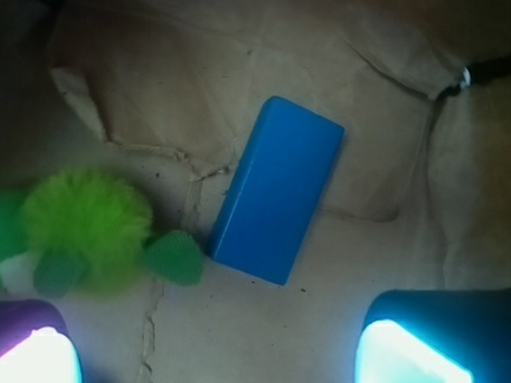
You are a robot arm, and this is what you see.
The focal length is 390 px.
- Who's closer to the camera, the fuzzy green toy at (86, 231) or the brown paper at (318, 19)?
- the fuzzy green toy
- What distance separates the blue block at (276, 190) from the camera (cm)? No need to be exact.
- about 14 centimeters
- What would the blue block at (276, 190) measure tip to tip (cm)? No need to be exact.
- about 6 centimeters
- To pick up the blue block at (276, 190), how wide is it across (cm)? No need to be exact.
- about 3 centimeters
